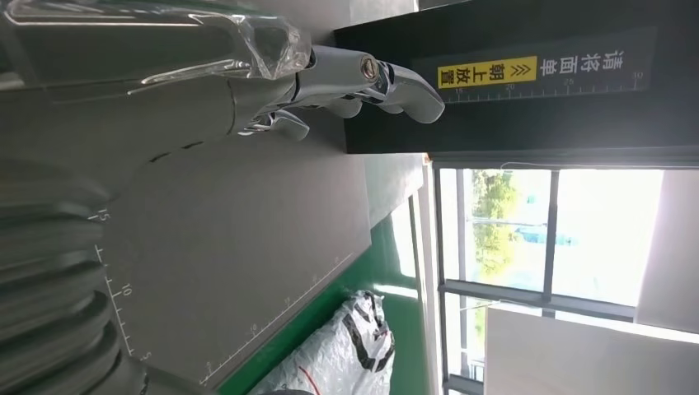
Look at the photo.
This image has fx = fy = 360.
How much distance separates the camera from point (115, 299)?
approx. 202 mm
